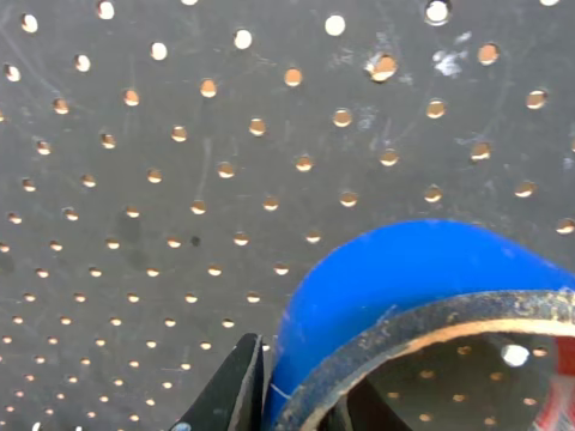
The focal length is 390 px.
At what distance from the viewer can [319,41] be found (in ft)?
0.384

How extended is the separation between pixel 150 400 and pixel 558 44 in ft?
0.731

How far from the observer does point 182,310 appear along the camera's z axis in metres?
0.170

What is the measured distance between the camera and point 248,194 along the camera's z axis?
14.3 cm

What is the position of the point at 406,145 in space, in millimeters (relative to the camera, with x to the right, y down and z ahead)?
(38, -23, 126)

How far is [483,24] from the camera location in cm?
10.8

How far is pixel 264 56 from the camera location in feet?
0.398

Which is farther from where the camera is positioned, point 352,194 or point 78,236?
point 78,236

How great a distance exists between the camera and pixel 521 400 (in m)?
0.157

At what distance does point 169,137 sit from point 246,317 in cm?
8.0

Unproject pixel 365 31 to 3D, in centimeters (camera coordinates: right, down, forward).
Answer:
(2.3, -5.3, 11.4)

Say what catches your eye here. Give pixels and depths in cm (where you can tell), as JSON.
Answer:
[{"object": "blue tape roll", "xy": [422, 281]}, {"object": "pegboard", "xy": [86, 143], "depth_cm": 14.3}]

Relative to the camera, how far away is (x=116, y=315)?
0.177m

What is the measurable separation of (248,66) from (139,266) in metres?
0.094

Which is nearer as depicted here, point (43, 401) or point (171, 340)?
point (171, 340)

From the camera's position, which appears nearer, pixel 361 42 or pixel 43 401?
pixel 361 42

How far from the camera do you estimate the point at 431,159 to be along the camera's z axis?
127 mm
